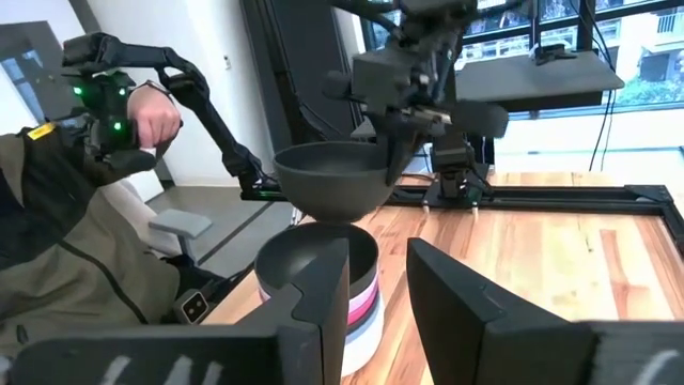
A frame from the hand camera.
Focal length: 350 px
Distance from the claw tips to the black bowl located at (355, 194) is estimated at 23.2 centimetres.
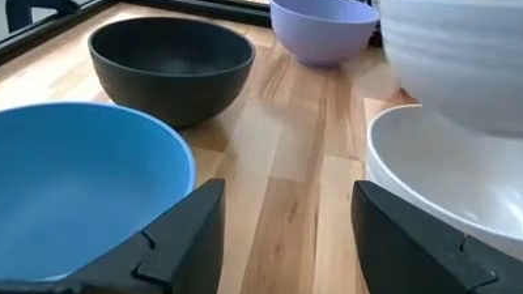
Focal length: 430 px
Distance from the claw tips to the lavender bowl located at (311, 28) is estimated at 43.3 centimetres.
